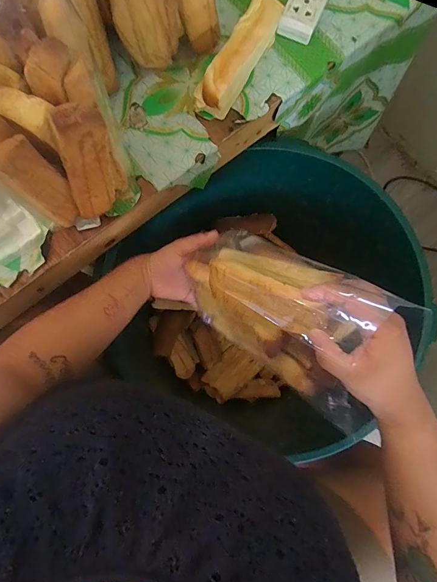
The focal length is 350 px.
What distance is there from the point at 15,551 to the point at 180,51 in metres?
0.489

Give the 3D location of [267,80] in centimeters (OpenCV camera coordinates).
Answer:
(6.0, -25.8, 42.4)

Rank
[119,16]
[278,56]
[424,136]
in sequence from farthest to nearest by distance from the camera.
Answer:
[424,136]
[278,56]
[119,16]

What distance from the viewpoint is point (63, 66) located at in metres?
0.260

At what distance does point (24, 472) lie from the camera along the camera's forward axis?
181 millimetres

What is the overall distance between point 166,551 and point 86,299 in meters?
0.272

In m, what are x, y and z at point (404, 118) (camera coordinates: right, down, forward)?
(0.531, -0.495, 1.003)

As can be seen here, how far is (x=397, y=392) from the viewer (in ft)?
0.889

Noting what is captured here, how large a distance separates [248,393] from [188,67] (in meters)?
0.566

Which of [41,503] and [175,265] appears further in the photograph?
[175,265]

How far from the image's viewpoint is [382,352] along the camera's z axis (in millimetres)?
267

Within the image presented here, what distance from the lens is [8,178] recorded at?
0.274 meters

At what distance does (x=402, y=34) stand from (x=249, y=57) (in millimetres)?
257

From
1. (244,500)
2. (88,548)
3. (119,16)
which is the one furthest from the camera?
(119,16)

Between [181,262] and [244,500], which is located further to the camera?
[181,262]

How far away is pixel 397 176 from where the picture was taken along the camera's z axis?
110.7cm

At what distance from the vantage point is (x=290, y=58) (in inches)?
17.02

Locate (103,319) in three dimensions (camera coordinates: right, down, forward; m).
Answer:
(-0.128, 0.031, 0.386)

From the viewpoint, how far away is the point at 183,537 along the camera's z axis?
0.183 metres

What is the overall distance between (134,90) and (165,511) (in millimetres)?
435

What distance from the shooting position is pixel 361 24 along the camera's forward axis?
43.9cm

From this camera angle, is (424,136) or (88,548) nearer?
(88,548)

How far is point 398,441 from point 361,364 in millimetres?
71
